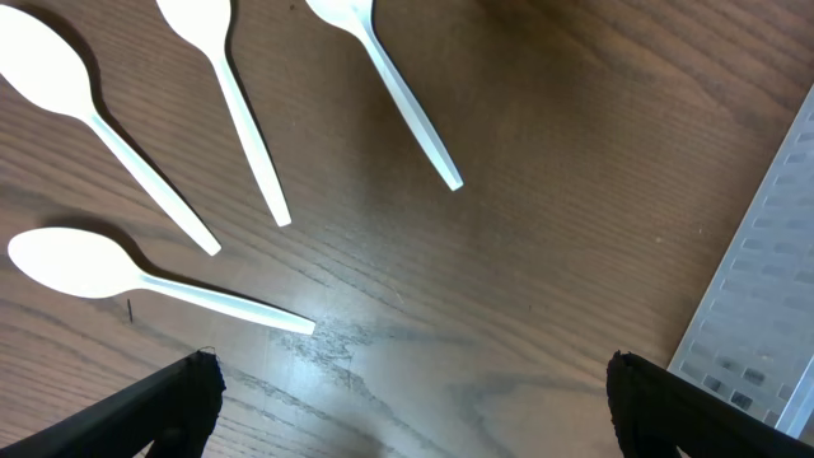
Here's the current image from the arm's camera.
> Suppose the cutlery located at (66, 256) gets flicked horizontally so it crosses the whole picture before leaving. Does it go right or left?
right
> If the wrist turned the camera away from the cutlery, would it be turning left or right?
right
